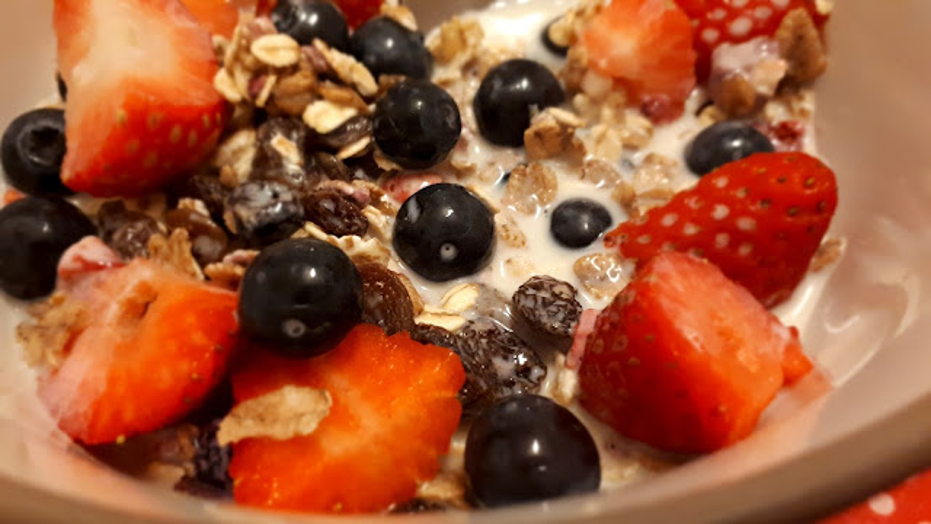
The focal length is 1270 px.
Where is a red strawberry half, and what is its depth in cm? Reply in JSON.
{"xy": [745, 223], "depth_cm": 15.8}
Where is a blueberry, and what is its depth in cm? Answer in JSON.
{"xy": [530, 453], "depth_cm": 13.7}
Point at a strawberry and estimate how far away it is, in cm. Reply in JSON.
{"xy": [355, 427], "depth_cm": 14.2}
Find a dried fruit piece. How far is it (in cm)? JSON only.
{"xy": [386, 299], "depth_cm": 15.7}
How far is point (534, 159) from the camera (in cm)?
18.2
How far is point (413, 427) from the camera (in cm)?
14.4
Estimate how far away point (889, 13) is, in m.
0.175
